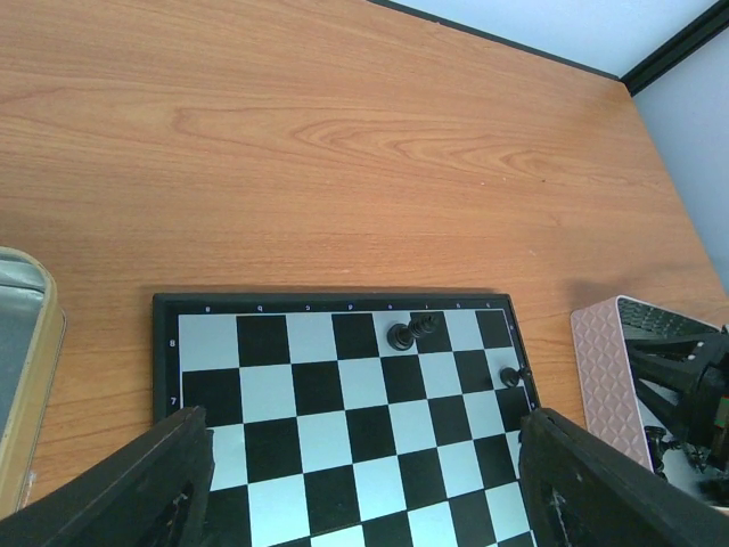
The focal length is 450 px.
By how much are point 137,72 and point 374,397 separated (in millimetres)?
288

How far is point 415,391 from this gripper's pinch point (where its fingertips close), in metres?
0.218

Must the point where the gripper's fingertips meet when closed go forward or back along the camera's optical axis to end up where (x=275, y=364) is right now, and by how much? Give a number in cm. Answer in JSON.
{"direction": "forward", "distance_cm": 17.5}

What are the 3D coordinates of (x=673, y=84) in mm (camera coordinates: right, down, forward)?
(506, -307, 713)

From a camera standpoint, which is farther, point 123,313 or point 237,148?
point 237,148

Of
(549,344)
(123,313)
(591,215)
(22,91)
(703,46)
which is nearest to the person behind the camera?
(123,313)

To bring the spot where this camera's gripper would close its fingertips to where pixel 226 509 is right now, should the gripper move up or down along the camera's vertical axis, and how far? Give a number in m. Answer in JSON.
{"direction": "down", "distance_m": 0.087}

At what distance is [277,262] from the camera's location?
31.6cm

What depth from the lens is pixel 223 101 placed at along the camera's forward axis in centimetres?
34.8

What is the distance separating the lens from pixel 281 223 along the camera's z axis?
0.330m

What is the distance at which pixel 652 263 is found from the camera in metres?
0.541

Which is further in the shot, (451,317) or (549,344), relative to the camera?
(549,344)

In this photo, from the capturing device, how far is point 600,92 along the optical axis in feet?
2.172

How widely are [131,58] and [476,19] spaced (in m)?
0.457

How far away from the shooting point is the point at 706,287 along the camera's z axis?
1.902ft

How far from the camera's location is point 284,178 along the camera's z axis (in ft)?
1.136

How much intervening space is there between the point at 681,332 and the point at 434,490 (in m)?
0.359

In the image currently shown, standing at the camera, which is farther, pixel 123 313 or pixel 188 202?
pixel 188 202

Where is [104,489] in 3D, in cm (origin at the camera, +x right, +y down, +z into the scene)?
(-3.6, 3.0, 6.2)

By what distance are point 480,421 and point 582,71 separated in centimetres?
58.9

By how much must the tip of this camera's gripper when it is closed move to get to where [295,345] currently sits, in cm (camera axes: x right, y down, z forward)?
(-4.2, 1.0, 18.5)

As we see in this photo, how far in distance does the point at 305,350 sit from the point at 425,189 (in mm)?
204

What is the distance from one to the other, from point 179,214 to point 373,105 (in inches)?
8.69

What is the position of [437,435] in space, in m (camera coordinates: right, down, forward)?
(0.052, 0.109, 0.300)

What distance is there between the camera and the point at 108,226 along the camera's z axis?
273 millimetres

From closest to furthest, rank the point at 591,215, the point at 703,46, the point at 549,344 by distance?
1. the point at 549,344
2. the point at 591,215
3. the point at 703,46

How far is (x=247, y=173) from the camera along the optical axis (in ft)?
1.092
